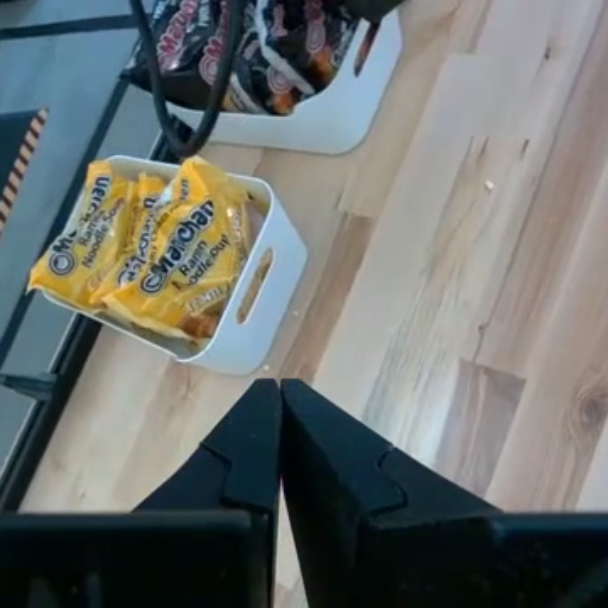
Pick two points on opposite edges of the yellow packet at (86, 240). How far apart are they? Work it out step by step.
Real size ~ 11.0 cm
Opposite edges: (58, 297), (119, 178)
Apparent size = sqrt((119 - 58)**2 + (297 - 178)**2) = 134 px
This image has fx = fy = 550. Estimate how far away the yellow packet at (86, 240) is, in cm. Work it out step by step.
Distance = focal length * real size / apparent size = 550 * 11.0 / 134 = 45.1 cm
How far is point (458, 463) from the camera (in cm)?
33.5
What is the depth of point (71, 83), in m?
2.19
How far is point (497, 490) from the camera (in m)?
0.32
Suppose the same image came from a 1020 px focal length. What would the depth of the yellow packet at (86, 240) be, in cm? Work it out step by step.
Distance = focal length * real size / apparent size = 1020 * 11.0 / 134 = 83.7 cm
